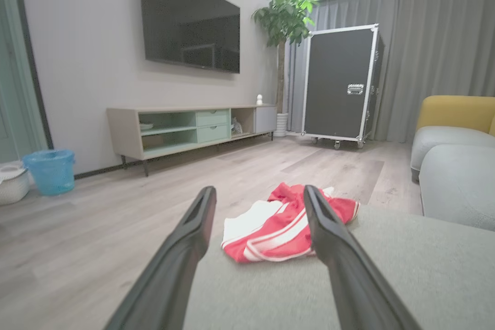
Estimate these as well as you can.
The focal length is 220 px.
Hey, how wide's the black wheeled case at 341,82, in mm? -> 697
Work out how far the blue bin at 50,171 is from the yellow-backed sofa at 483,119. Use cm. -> 355.4
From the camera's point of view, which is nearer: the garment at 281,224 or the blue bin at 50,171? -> garment
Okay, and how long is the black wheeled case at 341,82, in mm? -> 1256
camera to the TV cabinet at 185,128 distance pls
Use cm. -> 191.5
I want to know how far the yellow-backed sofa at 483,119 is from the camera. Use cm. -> 207.0
